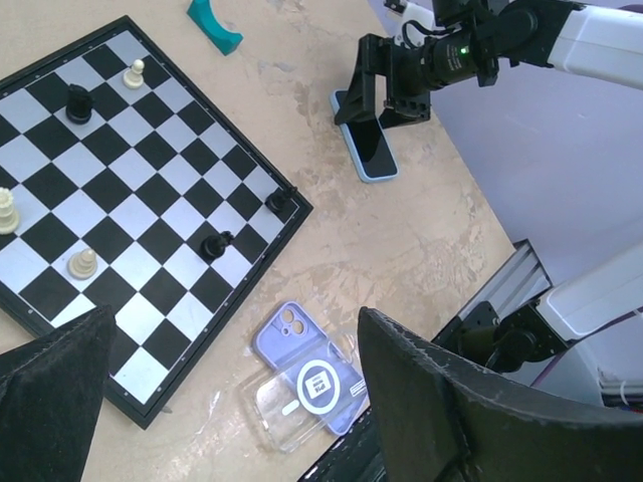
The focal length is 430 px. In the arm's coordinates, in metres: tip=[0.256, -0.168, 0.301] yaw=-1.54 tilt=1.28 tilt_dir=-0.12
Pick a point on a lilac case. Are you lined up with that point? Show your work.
Lilac case: pixel (279, 343)
Spot straight below the gripper: (101, 382)
Gap right in the image ≈ 0.184 m
Gap up in the image ≈ 0.049 m
Image right, in the arm's axes = (cos(yaw), sin(yaw)) = (cos(-1.54), sin(-1.54)) = (0.031, -1.000)
Image up, in the arm's axes = (-sin(yaw), cos(yaw)) = (1.000, 0.031)
Move = gap right * image right + gap up * image up = 0.184 * (0.031, -1.000) + 0.049 * (1.000, 0.031) = (0.055, -0.182) m
Target = tip + move = (0.256, -0.168) + (0.055, -0.182) = (0.311, -0.350) m
Length of the move = sqrt(0.055^2 + (-0.182)^2) = 0.190 m
Lined up (within 0.02 m)? 0.190 >= 0.02, so no
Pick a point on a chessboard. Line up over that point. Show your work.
Chessboard: pixel (132, 181)
Spot straight below the gripper: (101, 382)
Gap right in the image ≈ -0.001 m
Gap up in the image ≈ 0.191 m
Image right, in the arm's axes = (cos(yaw), sin(yaw)) = (cos(-1.54), sin(-1.54)) = (0.031, -1.000)
Image up, in the arm's axes = (-sin(yaw), cos(yaw)) = (1.000, 0.031)
Move = gap right * image right + gap up * image up = -0.001 * (0.031, -1.000) + 0.191 * (1.000, 0.031) = (0.191, 0.007) m
Target = tip + move = (0.256, -0.168) + (0.191, 0.007) = (0.447, -0.161) m
Length of the move = sqrt(0.191^2 + 0.007^2) = 0.191 m
Lined up already (within 0.02 m)? 0.191 >= 0.02, so no
